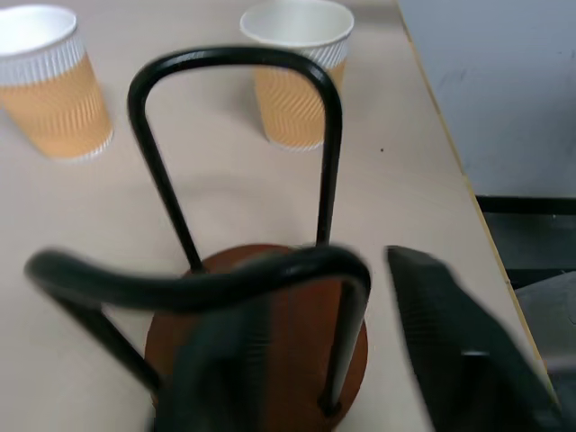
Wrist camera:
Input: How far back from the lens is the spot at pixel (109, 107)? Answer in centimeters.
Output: 29.4
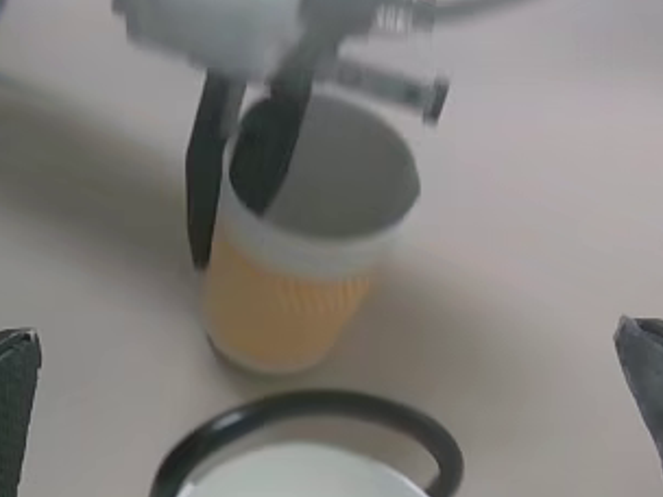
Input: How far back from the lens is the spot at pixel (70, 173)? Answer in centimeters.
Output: 36.9
